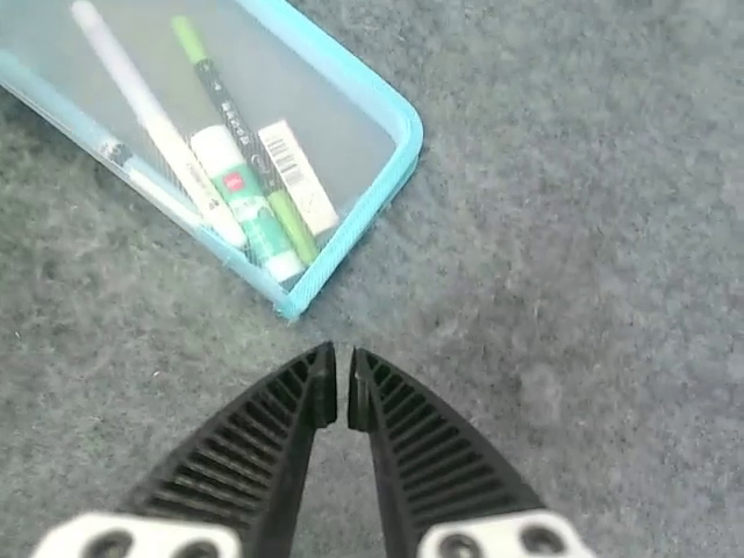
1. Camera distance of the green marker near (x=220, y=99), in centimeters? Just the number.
27
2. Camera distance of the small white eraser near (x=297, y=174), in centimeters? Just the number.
28
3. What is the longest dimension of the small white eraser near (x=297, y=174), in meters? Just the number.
0.06
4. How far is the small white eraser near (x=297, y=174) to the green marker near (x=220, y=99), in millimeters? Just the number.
55
